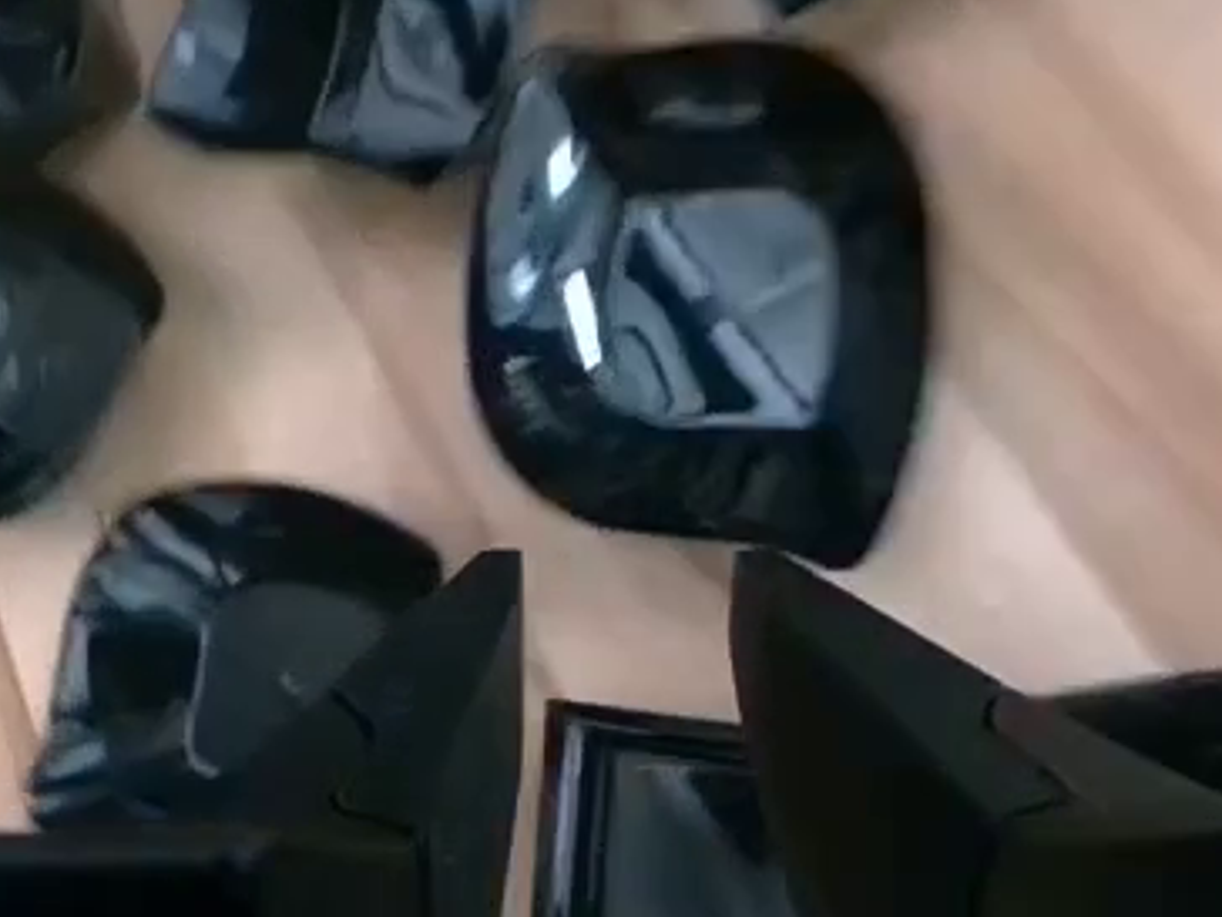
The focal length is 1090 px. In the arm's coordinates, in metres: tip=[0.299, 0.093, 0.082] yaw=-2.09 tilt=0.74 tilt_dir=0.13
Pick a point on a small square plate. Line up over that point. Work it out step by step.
Small square plate: at (659, 891)
Where the gripper would land: (855, 610)
Error right in the image ≈ -0.032 m
Error up in the image ≈ -0.047 m
Image right, in the arm's axes = (cos(yaw), sin(yaw)) = (cos(-2.09), sin(-2.09)) = (-0.496, -0.868)
Image up, in the arm's axes = (-sin(yaw), cos(yaw)) = (0.868, -0.496)
Move = error right × image right + error up × image up = -0.032 × (-0.496, -0.868) + (-0.047) × (0.868, -0.496) = (-0.025, 0.051) m
Goal = tip + move = (0.299, 0.093) + (-0.025, 0.051) = (0.274, 0.144) m
Distance to move = √((-0.025)² + 0.051²) = 0.057 m
Lined up before the move (within 0.02 m)? 0.057 ≥ 0.02, so no
